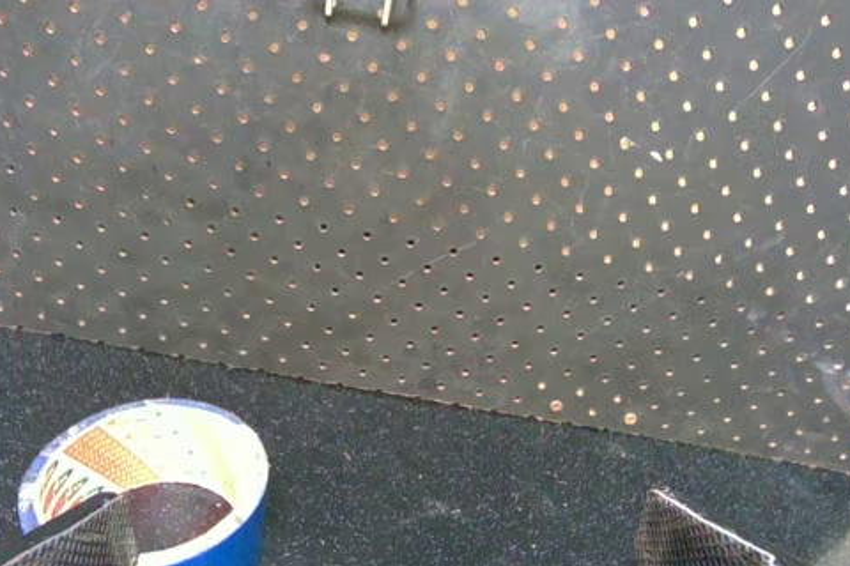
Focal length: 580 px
<question>After turning this image 90 degrees to the right, is the tape roll located at x=169, y=439 in the top or bottom half?</question>
<answer>top</answer>
<question>Is the tape roll located at x=169, y=439 inside a full-height crop that spans from the image's right edge to the gripper?</question>
<answer>no</answer>
